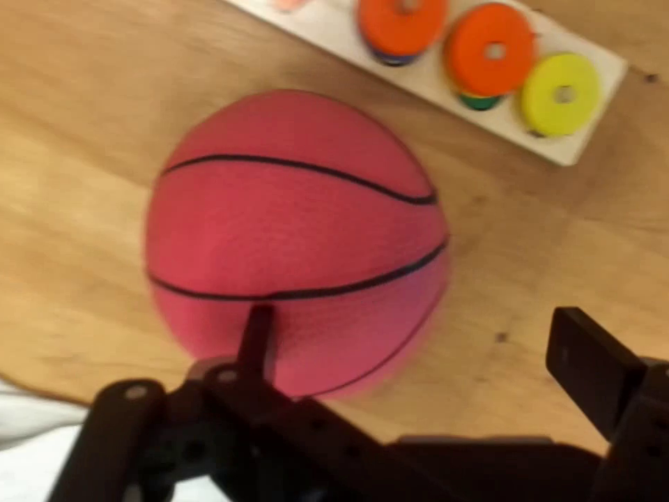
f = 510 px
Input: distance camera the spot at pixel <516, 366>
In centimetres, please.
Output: 31 centimetres
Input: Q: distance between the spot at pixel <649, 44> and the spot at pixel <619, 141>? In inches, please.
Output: 2 inches
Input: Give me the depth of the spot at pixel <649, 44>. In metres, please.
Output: 0.26 metres
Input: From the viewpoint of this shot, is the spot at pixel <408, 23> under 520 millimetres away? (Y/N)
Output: Y
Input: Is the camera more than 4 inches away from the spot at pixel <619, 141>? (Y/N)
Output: Y
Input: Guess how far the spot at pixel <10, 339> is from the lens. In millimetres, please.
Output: 276 millimetres
